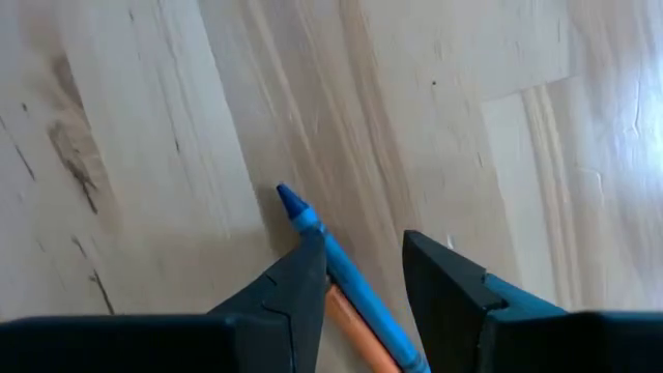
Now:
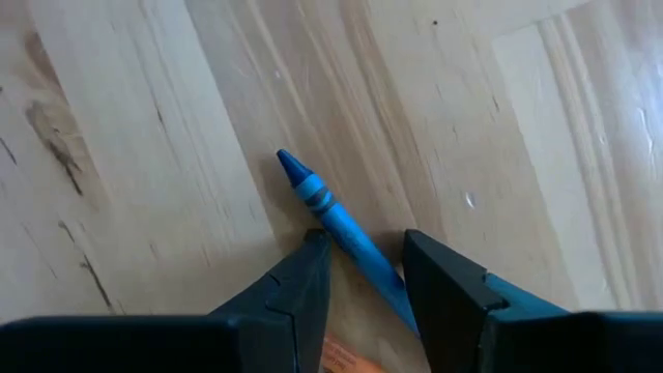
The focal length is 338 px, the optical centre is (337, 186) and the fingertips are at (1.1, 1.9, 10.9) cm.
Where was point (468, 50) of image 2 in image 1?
[461, 109]
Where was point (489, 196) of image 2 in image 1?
[467, 239]
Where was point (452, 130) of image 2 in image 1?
[440, 177]
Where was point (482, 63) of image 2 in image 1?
[471, 122]
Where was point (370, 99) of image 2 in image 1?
[370, 144]
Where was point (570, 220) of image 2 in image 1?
[534, 264]
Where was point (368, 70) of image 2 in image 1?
[371, 119]
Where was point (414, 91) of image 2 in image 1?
[412, 142]
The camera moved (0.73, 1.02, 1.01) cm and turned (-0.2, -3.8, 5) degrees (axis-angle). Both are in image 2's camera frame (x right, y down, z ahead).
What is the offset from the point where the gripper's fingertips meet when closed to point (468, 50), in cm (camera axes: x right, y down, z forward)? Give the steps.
In image 1: (461, 109)
Lens distortion: small
Corrected for the turn = (461, 109) rotated by (0.2, 3.8, -5) degrees = (480, 94)
Disparity in y = 94 − 50 = 44 px
Pixels from centre = 94 − 186 = -92 px
Depth = (focal length × move down − pixels from centre × move ahead) ÷ disparity = (338 × 1.02 − (-92) × 1.01) ÷ 44 = (344.76 − (-92.92)) ÷ 44 = 437.68 ÷ 44 = 9.9 cm
Right of the camera = (x − centre x) × depth ÷ focal length = (468 − 337) × 9.9 ÷ 338 = 3.8 cm
Down from the camera = (y − centre y) × depth ÷ focal length = (50 − 186) × 9.9 ÷ 338 = -4.0 cm
From the fingertips = (right, down, depth) − fingertips = (3.8, -4.0, 9.9) − (1.1, 1.9, 10.9) = (2.7, -5.9, -1.0) cm
Would closing now pinch that exact spot? no
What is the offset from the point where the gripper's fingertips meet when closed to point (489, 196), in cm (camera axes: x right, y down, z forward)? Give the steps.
In image 1: (467, 239)
Lens distortion: small
Corrected for the turn = (467, 239) rotated by (0.2, 3.8, -5) degrees = (498, 226)
Disparity in y = 226 − 196 = 30 px
Pixels from centre = 226 − 186 = 40 px
Depth = (focal length × move down − pixels from centre × move ahead) ÷ disparity = (338 × 1.02 − 40 × 1.01) ÷ 30 = (344.76 − 40.4) ÷ 30 = 304.36 ÷ 30 = 10.1 cm
Right of the camera = (x − centre x) × depth ÷ focal length = (489 − 337) × 10.1 ÷ 338 = 4.5 cm
Down from the camera = (y − centre y) × depth ÷ focal length = (196 − 186) × 10.1 ÷ 338 = 0.3 cm
From the fingertips = (right, down, depth) − fingertips = (4.5, 0.3, 10.1) − (1.1, 1.9, 10.9) = (3.4, -1.6, -0.8) cm
Would closing now pinch that exact spot? maybe
